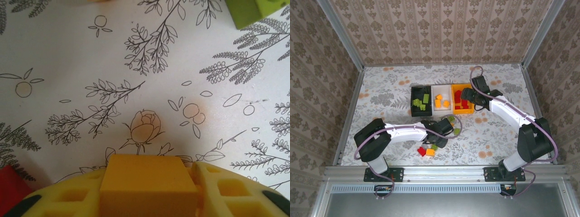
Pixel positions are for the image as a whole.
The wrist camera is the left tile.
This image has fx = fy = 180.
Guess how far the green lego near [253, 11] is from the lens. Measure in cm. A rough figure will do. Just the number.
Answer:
7
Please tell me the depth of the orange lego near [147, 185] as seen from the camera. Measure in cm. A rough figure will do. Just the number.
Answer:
7
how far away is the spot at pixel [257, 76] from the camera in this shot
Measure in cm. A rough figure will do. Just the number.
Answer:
9
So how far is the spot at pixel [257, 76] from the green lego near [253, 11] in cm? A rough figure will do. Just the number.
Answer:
3
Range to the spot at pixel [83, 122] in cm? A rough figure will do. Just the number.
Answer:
9
